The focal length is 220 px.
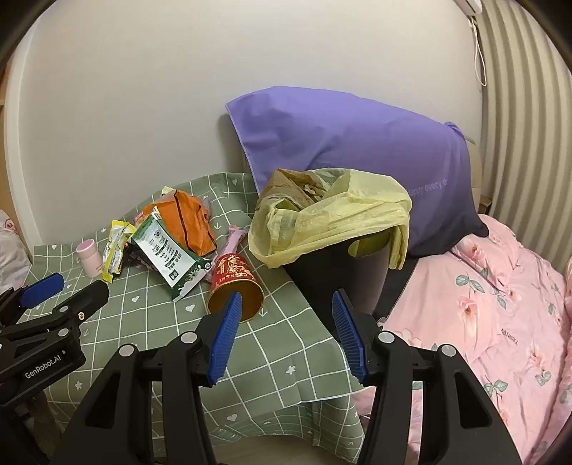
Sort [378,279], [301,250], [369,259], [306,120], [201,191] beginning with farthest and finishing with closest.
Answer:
[201,191], [306,120], [378,279], [369,259], [301,250]

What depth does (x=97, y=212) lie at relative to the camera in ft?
1.261

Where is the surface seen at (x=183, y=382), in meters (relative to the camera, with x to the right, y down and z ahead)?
(-0.032, 0.045, 0.053)

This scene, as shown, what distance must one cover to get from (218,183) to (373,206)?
0.383m

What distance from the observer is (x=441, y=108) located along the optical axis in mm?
756

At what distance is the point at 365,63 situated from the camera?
508mm

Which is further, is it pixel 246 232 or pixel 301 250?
pixel 246 232

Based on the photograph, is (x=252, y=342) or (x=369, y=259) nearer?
(x=252, y=342)

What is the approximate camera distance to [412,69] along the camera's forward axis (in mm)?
587

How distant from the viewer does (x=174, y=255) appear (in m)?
0.303

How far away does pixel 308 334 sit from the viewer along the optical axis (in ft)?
0.836

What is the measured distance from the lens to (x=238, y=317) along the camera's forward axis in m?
0.111

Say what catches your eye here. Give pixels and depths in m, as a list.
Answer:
- purple pillow [358,136]: 0.455 m
- plain pale wall [143,89]: 0.322 m

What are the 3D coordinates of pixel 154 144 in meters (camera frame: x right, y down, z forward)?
(-0.293, -0.213, 0.395)

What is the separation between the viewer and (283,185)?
0.298 metres

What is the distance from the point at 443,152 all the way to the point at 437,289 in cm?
52.0

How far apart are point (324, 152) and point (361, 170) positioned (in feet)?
0.359

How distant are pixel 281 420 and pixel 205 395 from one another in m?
0.237
